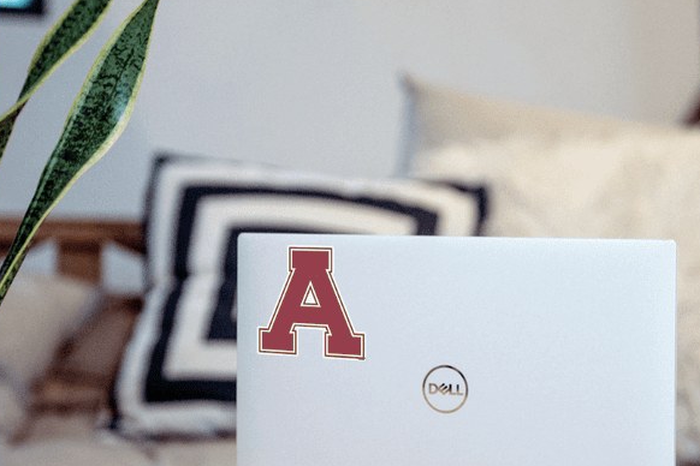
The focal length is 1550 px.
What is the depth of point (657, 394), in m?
1.001
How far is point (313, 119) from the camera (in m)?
2.481
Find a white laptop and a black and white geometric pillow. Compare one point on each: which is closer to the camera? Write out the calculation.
White laptop: at (462, 394), depth: about 103.2 cm
Black and white geometric pillow: at (206, 273), depth: about 181.4 cm
Comparison: 103.2 < 181.4
Closer: white laptop
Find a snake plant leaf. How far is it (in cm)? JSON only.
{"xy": [75, 150], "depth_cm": 104.6}
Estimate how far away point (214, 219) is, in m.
1.828
